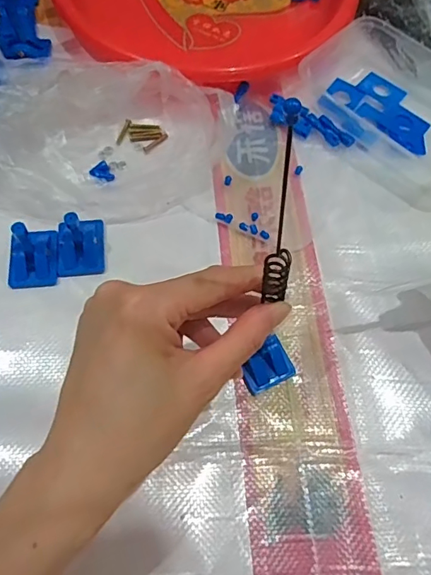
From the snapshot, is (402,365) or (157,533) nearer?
(157,533)

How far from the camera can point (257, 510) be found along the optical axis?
1.034 ft

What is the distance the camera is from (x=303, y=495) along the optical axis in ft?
1.048

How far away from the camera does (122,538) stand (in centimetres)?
29.9

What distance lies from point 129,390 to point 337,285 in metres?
0.212

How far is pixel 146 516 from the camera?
1.000ft

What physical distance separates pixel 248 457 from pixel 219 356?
0.118 m

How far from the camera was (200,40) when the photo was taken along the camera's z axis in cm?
46.4

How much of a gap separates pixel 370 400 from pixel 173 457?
0.137 meters

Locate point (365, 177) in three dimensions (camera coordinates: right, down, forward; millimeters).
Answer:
(128, -95, 416)

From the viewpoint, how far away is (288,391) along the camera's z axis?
0.343 metres

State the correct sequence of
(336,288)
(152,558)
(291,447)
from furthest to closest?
(336,288)
(291,447)
(152,558)

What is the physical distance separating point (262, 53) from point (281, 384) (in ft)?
1.036

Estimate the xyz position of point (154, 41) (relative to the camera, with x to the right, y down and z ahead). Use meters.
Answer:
(-0.058, -0.236, 0.453)

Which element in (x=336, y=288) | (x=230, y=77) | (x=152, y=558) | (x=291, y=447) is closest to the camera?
(x=152, y=558)

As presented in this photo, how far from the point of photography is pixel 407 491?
0.325 m

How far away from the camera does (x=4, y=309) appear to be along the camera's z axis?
1.176ft

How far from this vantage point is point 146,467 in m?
0.224

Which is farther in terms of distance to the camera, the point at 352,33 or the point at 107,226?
the point at 352,33

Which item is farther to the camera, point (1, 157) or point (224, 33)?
point (224, 33)

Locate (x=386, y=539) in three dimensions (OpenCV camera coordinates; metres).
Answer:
(0.103, 0.151, 0.313)

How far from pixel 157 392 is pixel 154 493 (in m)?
0.119

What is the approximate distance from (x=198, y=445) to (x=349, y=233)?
0.199 meters
